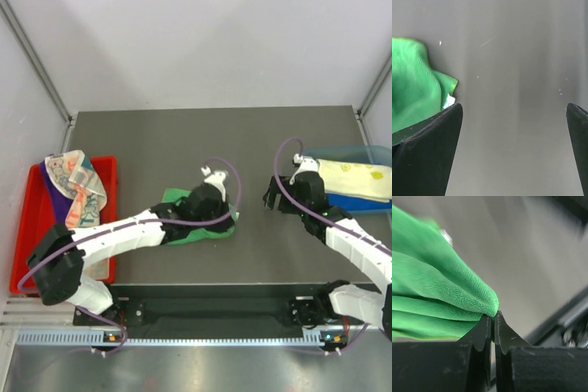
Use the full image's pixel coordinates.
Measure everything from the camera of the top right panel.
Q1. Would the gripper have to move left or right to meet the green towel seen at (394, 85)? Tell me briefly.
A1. For the green towel seen at (394, 85), it's left.

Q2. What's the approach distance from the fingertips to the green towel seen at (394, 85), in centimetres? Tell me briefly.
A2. The green towel seen at (394, 85): 10.2 centimetres.

